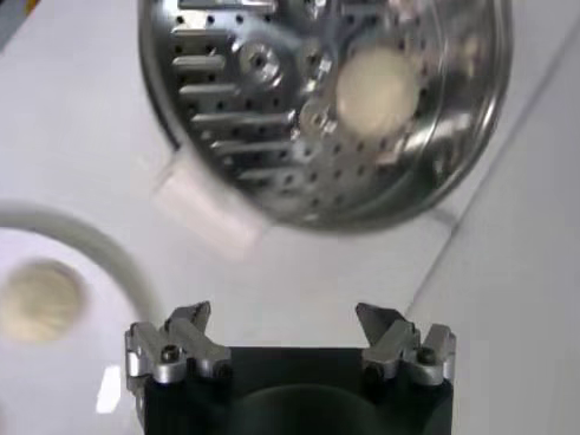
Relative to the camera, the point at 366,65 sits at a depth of 14 inches.
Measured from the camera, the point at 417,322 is 22 inches away.
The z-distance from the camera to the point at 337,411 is 5 inches.
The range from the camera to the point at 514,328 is 22 inches.
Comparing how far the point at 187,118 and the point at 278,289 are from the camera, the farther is the point at 278,289.
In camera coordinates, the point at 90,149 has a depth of 16 inches.
